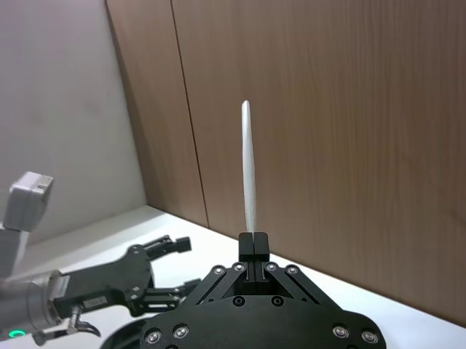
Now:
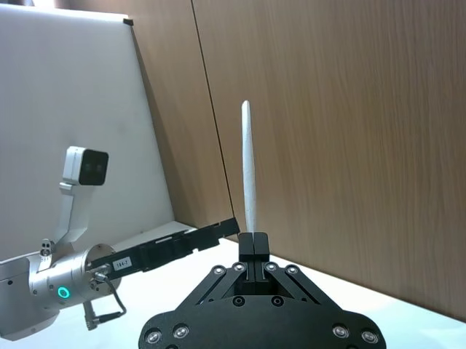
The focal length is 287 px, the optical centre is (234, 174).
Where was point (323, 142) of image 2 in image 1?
[292, 132]
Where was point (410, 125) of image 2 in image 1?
[373, 118]
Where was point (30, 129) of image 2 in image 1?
out of view
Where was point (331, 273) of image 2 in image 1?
[296, 260]
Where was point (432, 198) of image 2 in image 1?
[390, 189]
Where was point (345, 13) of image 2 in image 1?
[317, 1]
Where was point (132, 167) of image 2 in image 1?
[104, 150]
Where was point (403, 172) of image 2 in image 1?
[365, 164]
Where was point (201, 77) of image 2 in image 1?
[176, 60]
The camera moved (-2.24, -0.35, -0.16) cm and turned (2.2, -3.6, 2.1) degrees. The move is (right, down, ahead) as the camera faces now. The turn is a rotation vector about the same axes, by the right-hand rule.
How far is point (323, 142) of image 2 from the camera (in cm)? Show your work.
In image 1: (292, 132)
Lens distortion: small
Without the rotation = (292, 132) rotated by (-2.2, 3.6, -2.1) degrees = (309, 140)
Shift in x = 309 - 323 = -14 px
Pixels from centre = 309 - 234 = 75 px
Depth = (focal length · move right - pixels from centre · move ahead) / shift = (287 · (-2.24) - 75 · (-0.16)) / (-14) = (-642.88 - (-12)) / (-14) = -630.88 / (-14) = 45.1 cm
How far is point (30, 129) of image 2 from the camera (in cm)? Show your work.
In image 1: out of view, so can't triangulate
Depth ≈ 70.7 cm
